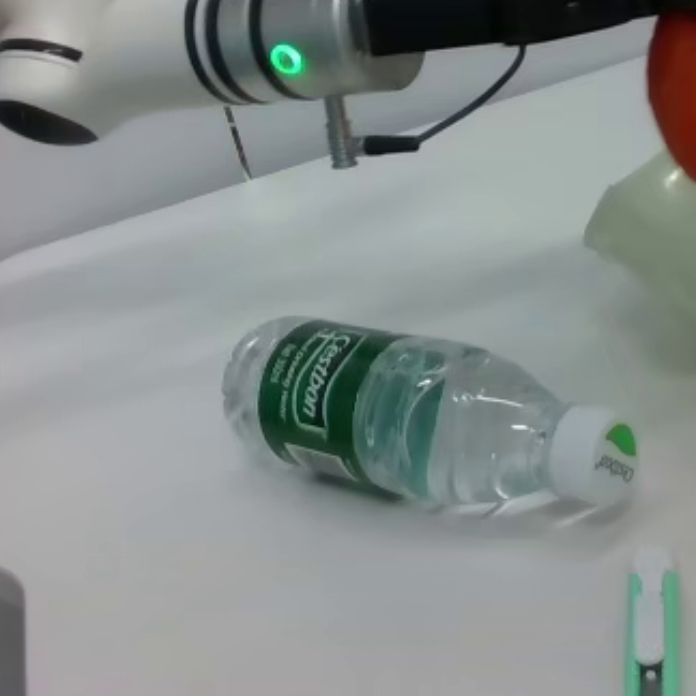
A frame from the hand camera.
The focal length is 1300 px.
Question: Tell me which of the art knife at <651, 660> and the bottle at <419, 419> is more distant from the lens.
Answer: The bottle.

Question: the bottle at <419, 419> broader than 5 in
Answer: No.

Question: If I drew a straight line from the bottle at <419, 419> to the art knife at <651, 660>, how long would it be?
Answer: 13.0 cm.

